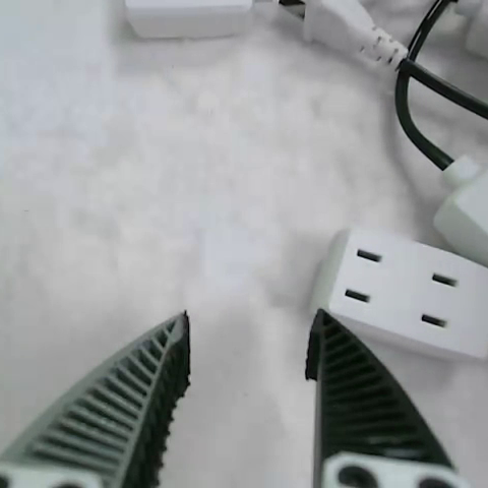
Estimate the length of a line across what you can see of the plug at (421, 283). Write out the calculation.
True span ≈ 3.0 cm
Opposite edges: (403, 346), (432, 247)
Span in the image = √((432 − 403)² + (346 − 247)²) = 103 px
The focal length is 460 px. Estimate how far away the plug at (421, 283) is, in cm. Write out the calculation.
Depth = focal length × true span / span in the image = 460 × 3.0 / 103 = 13.4 cm
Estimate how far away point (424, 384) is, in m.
0.142
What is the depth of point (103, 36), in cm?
19.6
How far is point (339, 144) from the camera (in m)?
0.165
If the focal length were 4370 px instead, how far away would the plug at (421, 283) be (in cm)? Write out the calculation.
Depth = focal length × true span / span in the image = 4370 × 3.0 / 103 = 127.3 cm
